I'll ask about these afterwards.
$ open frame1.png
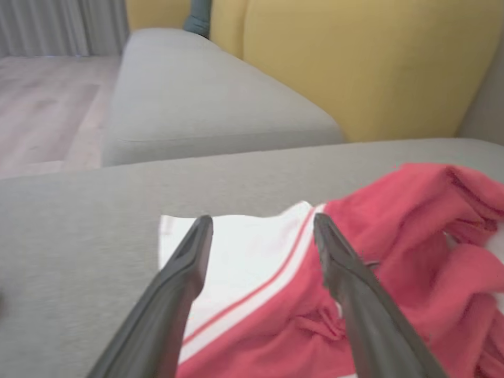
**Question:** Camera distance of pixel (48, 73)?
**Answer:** 217.4 cm

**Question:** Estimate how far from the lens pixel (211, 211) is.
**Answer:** 26.0 cm

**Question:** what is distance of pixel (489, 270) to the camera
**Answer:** 13.4 cm

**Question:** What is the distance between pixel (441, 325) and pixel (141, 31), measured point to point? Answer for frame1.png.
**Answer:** 249.0 cm

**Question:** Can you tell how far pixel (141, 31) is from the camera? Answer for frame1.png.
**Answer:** 203.1 cm

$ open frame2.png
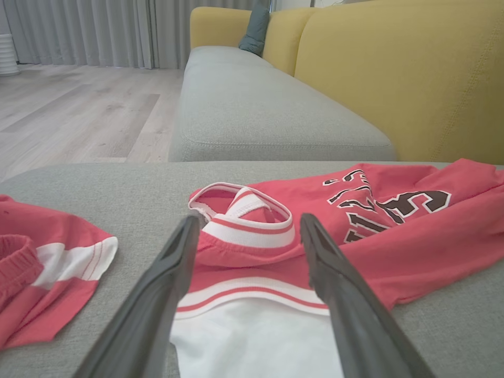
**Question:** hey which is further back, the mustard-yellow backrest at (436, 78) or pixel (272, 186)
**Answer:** The mustard-yellow backrest at (436, 78)

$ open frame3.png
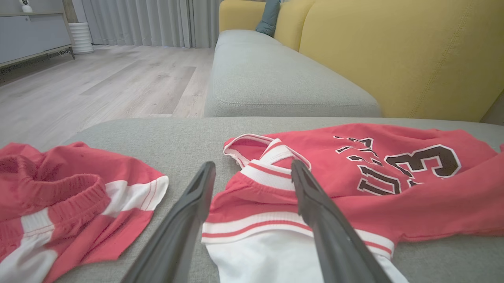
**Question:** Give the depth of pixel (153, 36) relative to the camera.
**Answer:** 305.8 cm

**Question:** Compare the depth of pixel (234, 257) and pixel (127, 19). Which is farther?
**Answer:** Pixel (127, 19)

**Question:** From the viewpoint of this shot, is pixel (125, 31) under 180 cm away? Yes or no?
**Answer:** No

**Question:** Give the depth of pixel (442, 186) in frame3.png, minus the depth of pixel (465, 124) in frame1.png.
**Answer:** -50.8 cm

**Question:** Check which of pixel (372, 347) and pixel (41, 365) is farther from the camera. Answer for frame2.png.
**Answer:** Pixel (41, 365)

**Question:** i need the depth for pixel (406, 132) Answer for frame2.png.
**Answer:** 67.4 cm

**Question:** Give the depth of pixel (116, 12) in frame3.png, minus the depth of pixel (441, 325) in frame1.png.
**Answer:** 268.9 cm

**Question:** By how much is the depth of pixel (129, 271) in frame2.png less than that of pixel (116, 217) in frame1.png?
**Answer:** 5.1 cm

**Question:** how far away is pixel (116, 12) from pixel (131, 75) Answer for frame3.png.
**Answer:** 202.6 cm

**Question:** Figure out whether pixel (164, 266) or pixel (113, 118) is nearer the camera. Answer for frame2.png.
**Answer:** Pixel (164, 266)

